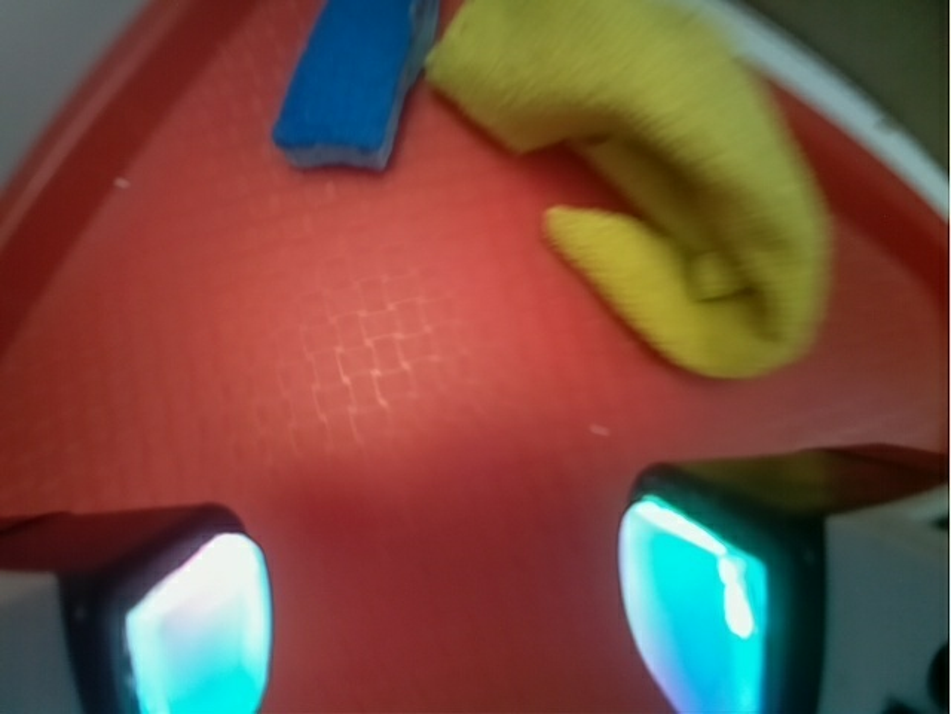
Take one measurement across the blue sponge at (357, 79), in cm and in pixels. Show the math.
Real span ≈ 3.1 cm
Edges: (300, 57), (404, 97)
Span in the image = sqrt((404 - 300)^2 + (97 - 57)^2) = 111 px
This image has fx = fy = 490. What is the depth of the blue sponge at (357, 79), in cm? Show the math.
Distance = focal length * real span / span in the image = 490 * 3.1 / 111 = 13.7 cm
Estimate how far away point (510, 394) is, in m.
0.136
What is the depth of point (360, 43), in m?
0.132
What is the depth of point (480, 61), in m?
0.121
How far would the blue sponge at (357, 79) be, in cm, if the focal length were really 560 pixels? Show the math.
Distance = focal length * real span / span in the image = 560 * 3.1 / 111 = 15.6 cm
